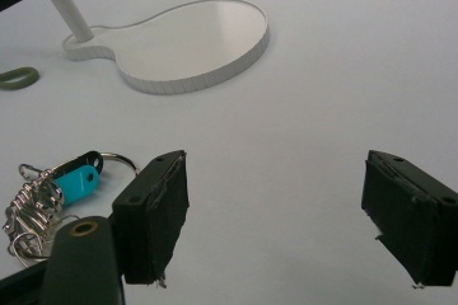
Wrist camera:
<question>Find the true width of the teal tag at [76, 183]. In m, please.</question>
<answer>0.029</answer>
<question>How far away does the teal tag at [76, 183] sit from the point where this was shot (m)?</question>
<answer>0.192</answer>
